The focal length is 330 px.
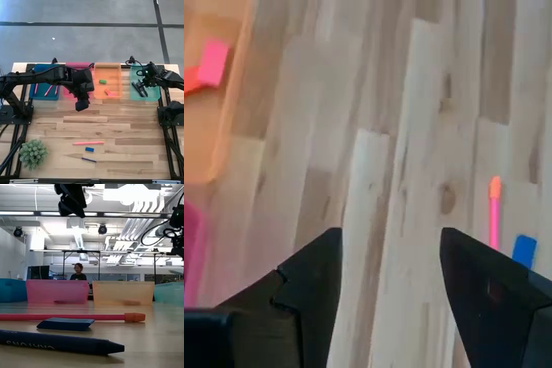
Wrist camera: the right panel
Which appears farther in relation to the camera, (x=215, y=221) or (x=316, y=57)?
(x=316, y=57)

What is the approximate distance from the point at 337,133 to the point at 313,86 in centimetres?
5.4

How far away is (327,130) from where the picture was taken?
336mm

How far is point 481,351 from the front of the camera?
79 millimetres

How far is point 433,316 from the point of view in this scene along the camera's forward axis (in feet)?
1.105

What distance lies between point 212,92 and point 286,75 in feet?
0.239

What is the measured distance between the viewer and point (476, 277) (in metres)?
0.079

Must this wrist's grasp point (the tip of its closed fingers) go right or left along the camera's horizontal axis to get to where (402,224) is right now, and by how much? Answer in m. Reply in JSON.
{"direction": "right", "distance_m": 0.025}

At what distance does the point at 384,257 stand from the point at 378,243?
0.048ft

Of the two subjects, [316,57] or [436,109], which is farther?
[436,109]

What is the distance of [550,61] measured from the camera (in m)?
0.410

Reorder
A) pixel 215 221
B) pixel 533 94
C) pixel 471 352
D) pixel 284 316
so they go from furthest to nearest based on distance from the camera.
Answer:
pixel 533 94
pixel 215 221
pixel 471 352
pixel 284 316

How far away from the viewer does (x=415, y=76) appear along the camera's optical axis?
36.6 cm

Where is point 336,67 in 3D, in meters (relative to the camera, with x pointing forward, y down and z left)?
(0.346, -0.121, 0.033)

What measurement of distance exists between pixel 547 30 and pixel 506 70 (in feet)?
0.288

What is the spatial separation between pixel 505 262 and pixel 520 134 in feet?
1.142

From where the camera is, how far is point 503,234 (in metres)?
0.365

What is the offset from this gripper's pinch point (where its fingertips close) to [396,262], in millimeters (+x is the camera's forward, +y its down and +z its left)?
(225, 59, -19)

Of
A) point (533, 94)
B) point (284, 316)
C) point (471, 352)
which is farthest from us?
point (533, 94)

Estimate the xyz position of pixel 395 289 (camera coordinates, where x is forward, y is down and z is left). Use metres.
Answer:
(0.331, 0.106, -0.027)

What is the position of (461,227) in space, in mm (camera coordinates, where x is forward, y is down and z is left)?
(355, 47, -100)

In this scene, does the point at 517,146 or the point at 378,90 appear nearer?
the point at 378,90

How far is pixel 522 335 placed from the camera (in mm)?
62

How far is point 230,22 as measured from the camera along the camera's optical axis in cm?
32.5

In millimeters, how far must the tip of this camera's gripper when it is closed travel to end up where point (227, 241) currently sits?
239

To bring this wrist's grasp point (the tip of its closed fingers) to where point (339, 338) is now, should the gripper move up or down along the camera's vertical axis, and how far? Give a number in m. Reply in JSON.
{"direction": "down", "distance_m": 0.128}

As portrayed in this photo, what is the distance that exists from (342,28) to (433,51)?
10.4cm
